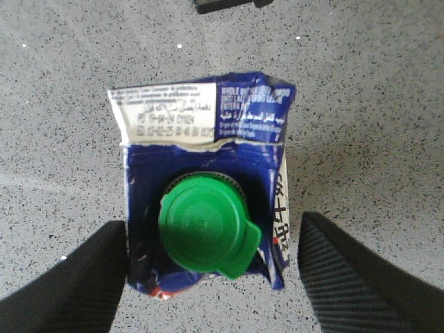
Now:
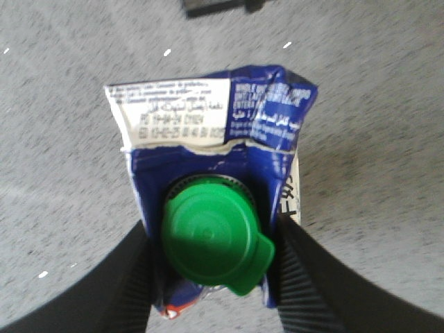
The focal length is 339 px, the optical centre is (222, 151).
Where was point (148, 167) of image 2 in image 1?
moved
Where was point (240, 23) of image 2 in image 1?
[251, 17]
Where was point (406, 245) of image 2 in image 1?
[421, 235]
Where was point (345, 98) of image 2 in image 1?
[357, 89]
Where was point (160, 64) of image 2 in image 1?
[172, 58]
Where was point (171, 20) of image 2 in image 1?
[184, 15]
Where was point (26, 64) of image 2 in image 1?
[43, 59]
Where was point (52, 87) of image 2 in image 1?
[68, 80]
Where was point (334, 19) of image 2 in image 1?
[345, 11]
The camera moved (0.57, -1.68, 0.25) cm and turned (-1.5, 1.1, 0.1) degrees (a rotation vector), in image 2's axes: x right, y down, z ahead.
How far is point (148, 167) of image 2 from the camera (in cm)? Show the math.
In image 1: it moved, so can't triangulate
Estimated depth ≈ 10.4 cm
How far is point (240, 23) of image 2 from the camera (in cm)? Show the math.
In image 1: (251, 17)
Lens distortion: small
With the camera's turn undone = (251, 17) rotated by (1.5, -1.1, -0.1) degrees = (244, 7)
Disparity in y = 7 − 23 = -16 px
Pixels from centre = 7 − 151 = -144 px
Depth = (focal length × move down − pixels from centre × move ahead) / disparity = (339 × (-1.68) − (-144) × 0.25) / (-16) = (-569.52 − (-36)) / (-16) = -533.52 / (-16) = 33.3 cm
